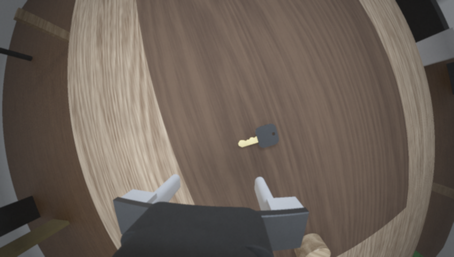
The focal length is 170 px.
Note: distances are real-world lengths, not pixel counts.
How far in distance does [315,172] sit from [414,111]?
0.26 m

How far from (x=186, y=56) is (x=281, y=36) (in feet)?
0.41

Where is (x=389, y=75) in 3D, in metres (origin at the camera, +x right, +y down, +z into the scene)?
(0.273, -0.089, 0.185)

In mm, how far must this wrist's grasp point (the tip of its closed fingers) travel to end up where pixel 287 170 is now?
103

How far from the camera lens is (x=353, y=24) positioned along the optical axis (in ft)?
0.61

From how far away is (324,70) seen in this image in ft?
0.63

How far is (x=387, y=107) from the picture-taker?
0.19 m

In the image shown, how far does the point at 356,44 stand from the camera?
187mm

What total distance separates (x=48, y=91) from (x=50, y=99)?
0.13 metres

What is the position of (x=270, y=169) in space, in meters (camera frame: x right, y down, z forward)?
(0.053, 0.051, 0.201)

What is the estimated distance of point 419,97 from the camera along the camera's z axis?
181 millimetres

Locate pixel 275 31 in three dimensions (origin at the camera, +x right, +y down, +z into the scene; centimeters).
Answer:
(6.3, -12.6, 19.4)

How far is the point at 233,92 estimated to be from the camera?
0.20 m

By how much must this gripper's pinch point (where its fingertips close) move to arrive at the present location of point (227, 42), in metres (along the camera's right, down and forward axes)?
(0.009, -0.156, 0.057)

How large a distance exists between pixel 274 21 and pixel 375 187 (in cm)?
29.7

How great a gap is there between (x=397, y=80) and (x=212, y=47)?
1.029 ft

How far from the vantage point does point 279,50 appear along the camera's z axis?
7.68 inches

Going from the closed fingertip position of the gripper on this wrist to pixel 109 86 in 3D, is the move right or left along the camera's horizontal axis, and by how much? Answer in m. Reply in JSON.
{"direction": "left", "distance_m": 0.167}

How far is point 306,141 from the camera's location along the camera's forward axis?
7.79 inches

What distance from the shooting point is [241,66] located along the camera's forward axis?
7.81 inches

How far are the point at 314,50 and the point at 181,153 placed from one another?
0.22 meters
